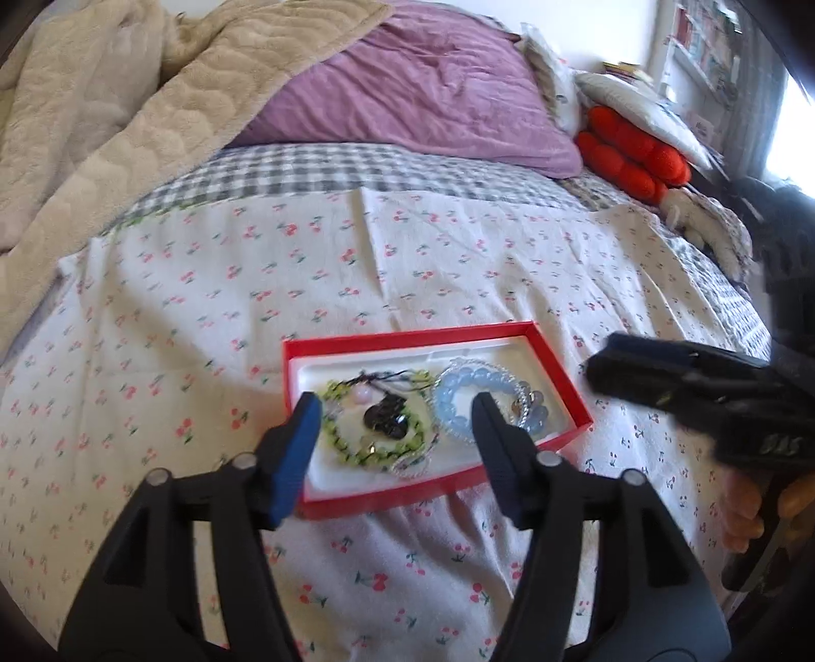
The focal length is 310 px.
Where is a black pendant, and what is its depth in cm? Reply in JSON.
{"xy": [386, 417], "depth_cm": 15.7}
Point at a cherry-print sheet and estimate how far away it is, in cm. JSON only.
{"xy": [154, 361], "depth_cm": 18.9}
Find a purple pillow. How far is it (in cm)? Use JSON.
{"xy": [434, 81], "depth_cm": 48.2}
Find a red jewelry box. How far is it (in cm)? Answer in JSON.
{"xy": [383, 493], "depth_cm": 12.4}
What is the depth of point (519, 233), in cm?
36.4
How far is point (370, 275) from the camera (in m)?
0.29
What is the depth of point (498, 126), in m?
0.53
